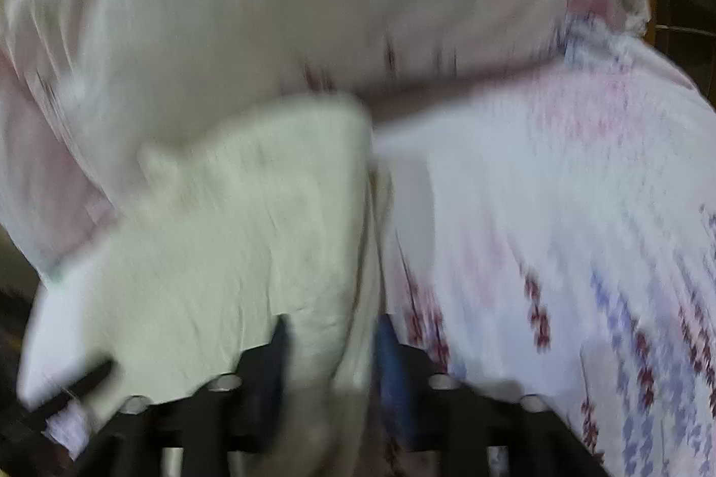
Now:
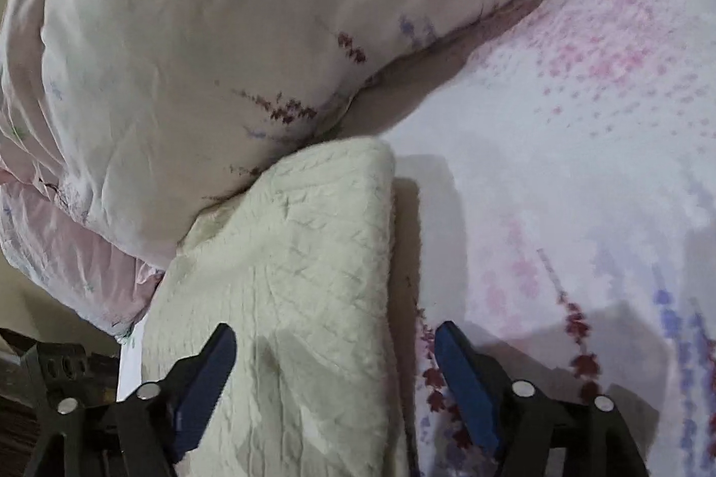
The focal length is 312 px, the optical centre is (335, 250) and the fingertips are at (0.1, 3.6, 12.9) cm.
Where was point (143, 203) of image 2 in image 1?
[147, 118]
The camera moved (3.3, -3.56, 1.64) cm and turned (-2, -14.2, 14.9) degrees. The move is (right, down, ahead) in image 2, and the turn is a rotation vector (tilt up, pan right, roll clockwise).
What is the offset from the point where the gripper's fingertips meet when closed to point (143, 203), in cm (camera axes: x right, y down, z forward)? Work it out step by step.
Same point in image 1: (147, 118)
Lens distortion: too large to triangulate
Estimated depth ≈ 22.6 cm
Right of the camera ≈ -16.3 cm
Down from the camera ≈ -4.0 cm
From the fingertips = (right, down, depth) - fingertips = (-16.3, -4.0, 22.6) - (0.1, 3.6, 12.9) = (-16.4, -7.6, 9.7) cm
Would the fingertips close on that exact spot? no
